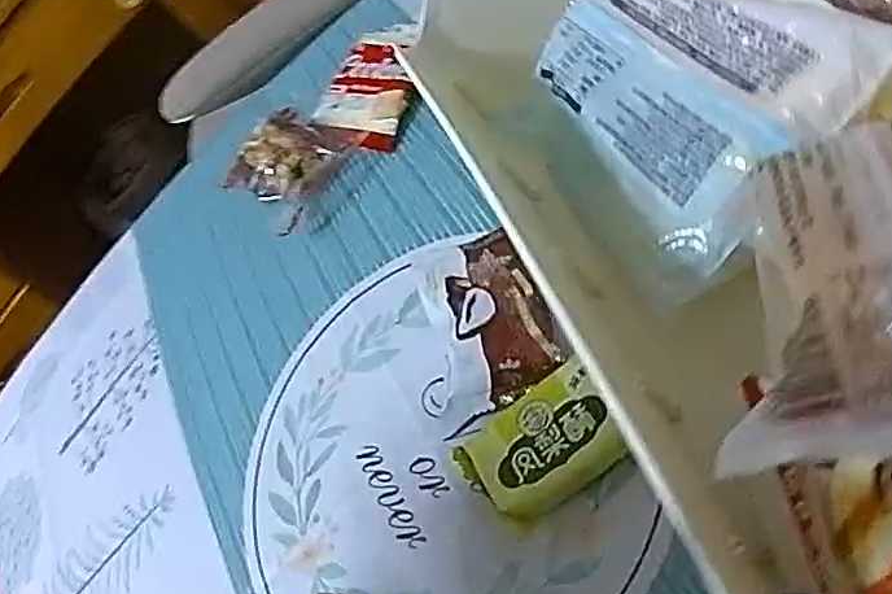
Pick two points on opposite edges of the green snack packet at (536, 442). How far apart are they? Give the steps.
Real size ≈ 4.1 cm
Edge pixels: (509, 403), (573, 497)
Apparent size = √((573 − 509)² + (497 − 403)²) = 114 px
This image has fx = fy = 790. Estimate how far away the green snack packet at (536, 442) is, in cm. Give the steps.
Distance = focal length × real size ÷ apparent size = 790 × 4.1 ÷ 114 = 28.4 cm
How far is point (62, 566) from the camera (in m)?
0.39
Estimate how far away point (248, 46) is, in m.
0.46
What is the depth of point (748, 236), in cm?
23.8
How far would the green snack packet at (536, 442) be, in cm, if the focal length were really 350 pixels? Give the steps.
Distance = focal length × real size ÷ apparent size = 350 × 4.1 ÷ 114 = 12.6 cm
